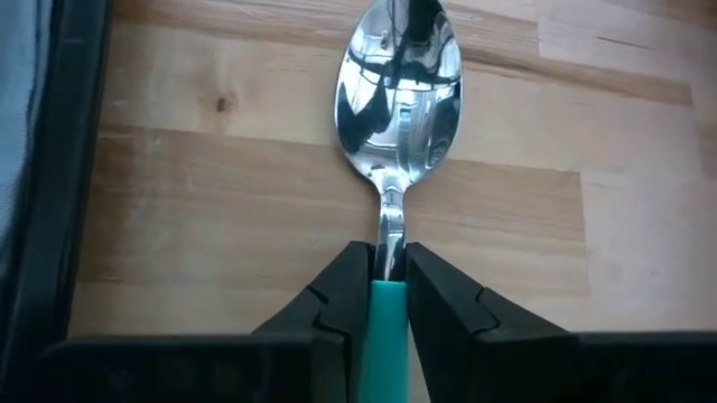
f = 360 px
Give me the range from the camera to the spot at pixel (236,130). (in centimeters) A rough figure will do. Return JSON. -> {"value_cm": 11}
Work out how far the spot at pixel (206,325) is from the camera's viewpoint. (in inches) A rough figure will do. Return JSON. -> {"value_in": 4}
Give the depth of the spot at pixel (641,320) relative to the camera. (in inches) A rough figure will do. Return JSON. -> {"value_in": 5}
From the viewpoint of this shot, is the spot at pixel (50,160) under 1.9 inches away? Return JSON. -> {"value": false}
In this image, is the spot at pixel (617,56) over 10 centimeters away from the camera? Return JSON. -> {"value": true}
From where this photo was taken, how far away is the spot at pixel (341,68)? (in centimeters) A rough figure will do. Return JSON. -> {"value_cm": 11}
